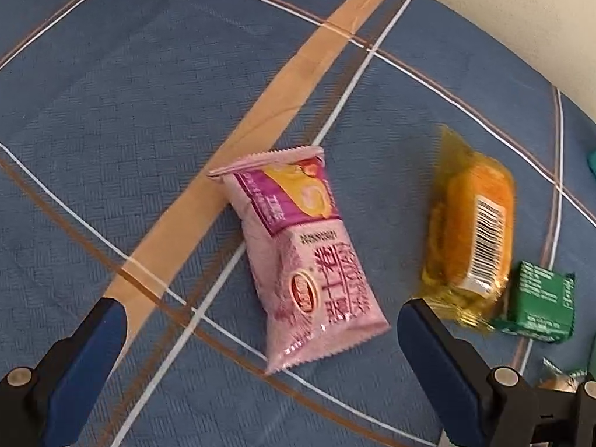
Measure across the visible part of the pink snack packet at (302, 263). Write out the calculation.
True size ≈ 10.2 cm
Endpoints: (268, 151), (330, 356)
Size in pixels = √((330 - 268)² + (356 - 151)²) = 214 px
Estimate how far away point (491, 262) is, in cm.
15.8
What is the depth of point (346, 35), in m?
0.26
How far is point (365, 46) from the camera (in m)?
0.25
